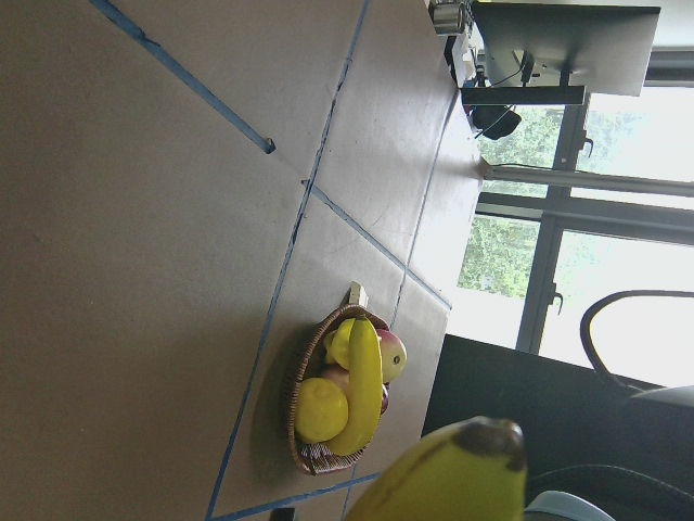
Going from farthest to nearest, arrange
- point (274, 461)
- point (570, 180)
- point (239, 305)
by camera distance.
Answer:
point (570, 180) > point (274, 461) > point (239, 305)

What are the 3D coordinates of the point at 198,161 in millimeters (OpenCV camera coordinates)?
(-131, -90, 445)

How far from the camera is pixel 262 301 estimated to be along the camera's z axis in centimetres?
56.6

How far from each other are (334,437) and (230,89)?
0.42 meters

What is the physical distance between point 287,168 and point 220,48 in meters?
0.15

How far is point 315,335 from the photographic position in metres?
0.61

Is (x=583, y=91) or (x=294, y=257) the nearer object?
(x=294, y=257)

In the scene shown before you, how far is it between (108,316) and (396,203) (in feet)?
1.86

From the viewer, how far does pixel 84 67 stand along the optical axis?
338 millimetres

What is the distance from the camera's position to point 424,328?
1132 mm

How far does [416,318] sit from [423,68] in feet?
1.63

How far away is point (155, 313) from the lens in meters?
0.43

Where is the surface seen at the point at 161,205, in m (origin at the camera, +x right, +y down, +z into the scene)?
(-0.154, -0.048, 0.417)

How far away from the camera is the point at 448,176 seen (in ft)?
3.61

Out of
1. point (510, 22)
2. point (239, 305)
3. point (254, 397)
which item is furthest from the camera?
point (510, 22)

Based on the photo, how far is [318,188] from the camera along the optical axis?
63.2cm

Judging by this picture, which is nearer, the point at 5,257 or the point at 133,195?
the point at 5,257

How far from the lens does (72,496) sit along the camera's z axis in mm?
386

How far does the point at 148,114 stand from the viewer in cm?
39.0

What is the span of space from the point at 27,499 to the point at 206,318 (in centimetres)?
19.8

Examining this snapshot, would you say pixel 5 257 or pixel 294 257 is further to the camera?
pixel 294 257

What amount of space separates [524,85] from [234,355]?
3.334ft

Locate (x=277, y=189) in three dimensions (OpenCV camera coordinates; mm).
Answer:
(-78, -82, 556)
